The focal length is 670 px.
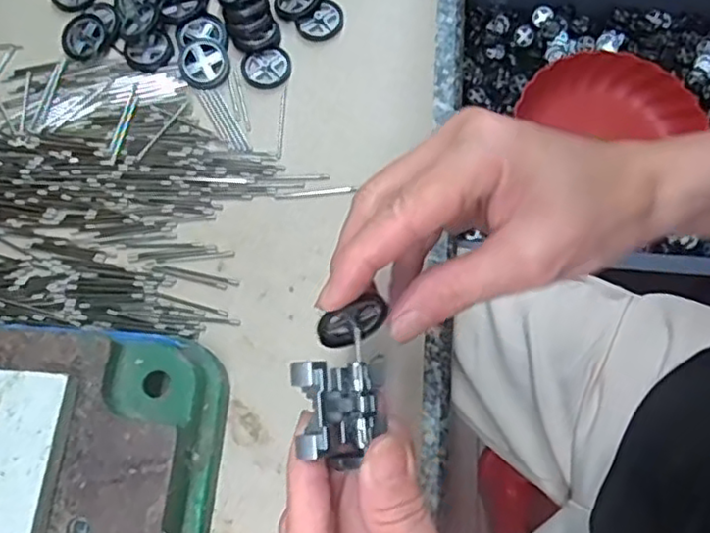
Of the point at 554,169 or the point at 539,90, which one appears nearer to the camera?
the point at 554,169

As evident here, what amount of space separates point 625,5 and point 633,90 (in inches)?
4.65

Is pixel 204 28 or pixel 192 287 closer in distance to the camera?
pixel 192 287

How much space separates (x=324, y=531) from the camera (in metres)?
0.225

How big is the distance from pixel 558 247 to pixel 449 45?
0.192m

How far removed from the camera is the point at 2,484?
250mm

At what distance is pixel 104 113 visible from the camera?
0.368 m

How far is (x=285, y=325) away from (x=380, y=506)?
0.124 meters

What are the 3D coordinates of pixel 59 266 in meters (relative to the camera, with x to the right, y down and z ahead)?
(-0.149, 0.000, 0.337)

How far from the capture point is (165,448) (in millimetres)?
265

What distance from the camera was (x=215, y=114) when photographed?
0.366m

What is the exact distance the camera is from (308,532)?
22.3 centimetres

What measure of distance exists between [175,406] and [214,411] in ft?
0.068

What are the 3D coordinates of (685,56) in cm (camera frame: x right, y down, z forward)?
(43.1, -27.4, 86.9)

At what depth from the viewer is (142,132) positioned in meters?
0.363

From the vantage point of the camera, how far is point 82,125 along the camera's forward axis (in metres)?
0.366

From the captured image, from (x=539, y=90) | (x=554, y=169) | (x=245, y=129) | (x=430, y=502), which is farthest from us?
(x=539, y=90)

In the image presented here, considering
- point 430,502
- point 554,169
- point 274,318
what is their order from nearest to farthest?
point 554,169 → point 430,502 → point 274,318

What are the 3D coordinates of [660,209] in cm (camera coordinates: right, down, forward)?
(11.4, -2.1, 24.8)

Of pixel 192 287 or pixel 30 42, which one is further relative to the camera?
pixel 30 42

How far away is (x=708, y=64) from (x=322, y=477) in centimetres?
85.6

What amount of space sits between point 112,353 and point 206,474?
66 mm

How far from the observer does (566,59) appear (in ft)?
2.742
